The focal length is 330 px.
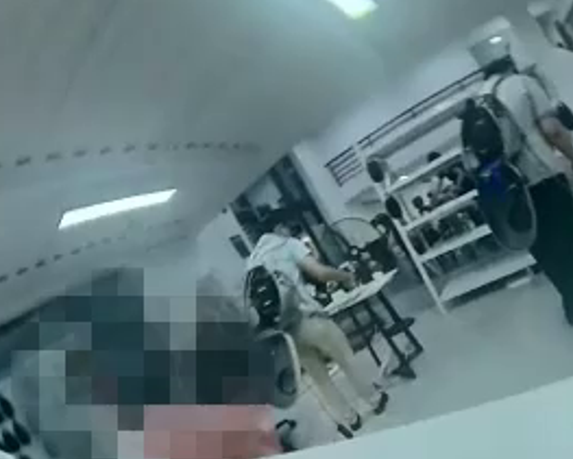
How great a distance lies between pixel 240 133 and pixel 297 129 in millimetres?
802

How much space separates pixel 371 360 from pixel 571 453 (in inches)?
114.20

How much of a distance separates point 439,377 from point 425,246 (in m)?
1.962

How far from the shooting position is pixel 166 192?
360.9cm

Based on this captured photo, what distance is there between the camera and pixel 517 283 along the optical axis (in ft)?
8.389

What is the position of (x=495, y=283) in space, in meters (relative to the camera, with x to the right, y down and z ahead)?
(2.133, 0.474, 2.939)

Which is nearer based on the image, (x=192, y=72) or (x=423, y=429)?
(x=423, y=429)

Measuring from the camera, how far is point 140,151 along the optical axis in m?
3.300

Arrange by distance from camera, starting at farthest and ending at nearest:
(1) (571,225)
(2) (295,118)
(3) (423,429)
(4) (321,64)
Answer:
(2) (295,118) > (4) (321,64) > (1) (571,225) > (3) (423,429)

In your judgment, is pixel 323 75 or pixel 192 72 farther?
pixel 323 75

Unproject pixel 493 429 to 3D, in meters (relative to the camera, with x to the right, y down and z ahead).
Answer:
(0.200, 0.199, 0.243)

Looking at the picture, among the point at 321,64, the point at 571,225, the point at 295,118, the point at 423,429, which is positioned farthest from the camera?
the point at 295,118

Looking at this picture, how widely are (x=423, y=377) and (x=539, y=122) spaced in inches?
70.78

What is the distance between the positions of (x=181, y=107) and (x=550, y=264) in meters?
3.085

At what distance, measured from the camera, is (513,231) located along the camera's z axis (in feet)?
4.739

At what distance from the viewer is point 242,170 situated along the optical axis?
15.683ft

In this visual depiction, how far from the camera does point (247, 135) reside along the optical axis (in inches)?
160.63

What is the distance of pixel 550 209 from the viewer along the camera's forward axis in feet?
4.707

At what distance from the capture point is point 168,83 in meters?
2.699

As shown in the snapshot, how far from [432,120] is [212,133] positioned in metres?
2.184

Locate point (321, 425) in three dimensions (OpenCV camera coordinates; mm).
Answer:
(183, 1486, 2275)

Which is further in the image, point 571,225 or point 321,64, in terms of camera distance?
point 321,64

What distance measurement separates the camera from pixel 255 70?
3075 mm
